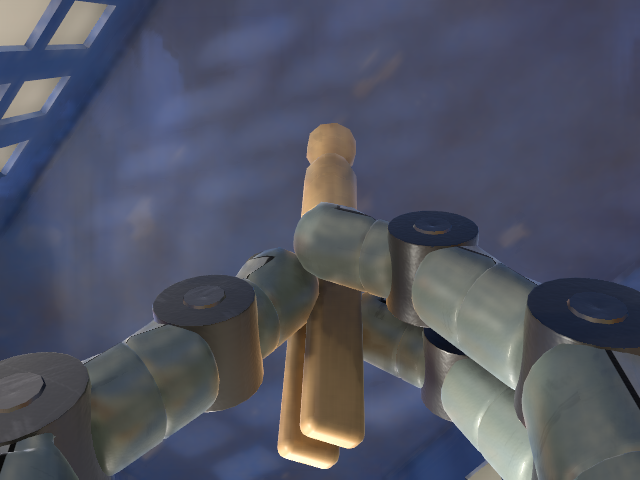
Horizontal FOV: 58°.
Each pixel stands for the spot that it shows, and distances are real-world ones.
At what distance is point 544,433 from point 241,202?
244 millimetres

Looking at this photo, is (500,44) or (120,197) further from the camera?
(120,197)

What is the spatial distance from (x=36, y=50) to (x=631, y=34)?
251 mm

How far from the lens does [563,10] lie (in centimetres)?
26.2

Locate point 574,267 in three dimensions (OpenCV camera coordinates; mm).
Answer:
(139, 15, 317)

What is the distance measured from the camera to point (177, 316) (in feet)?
0.325

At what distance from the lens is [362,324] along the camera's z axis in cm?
12.3

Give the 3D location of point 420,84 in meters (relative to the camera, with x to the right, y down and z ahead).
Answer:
(0.047, -0.073, 0.273)

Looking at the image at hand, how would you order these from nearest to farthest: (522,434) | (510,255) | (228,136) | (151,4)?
(522,434)
(151,4)
(228,136)
(510,255)

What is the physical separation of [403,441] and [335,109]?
8.40 inches

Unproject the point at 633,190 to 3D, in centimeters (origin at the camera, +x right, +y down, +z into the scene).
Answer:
(16.2, -2.6, 29.9)

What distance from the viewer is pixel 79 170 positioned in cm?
28.5

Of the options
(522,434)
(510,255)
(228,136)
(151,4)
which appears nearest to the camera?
(522,434)

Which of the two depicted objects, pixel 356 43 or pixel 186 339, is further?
pixel 356 43

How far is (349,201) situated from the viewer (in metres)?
0.150

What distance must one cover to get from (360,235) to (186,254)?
0.214 m

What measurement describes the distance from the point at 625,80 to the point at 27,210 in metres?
0.300

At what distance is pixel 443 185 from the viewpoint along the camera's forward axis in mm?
295

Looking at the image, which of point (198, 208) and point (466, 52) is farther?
point (198, 208)

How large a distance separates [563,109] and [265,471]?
27.6 centimetres

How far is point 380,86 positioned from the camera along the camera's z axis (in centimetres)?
27.3

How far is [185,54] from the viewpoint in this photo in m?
0.264

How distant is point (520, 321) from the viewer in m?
0.079
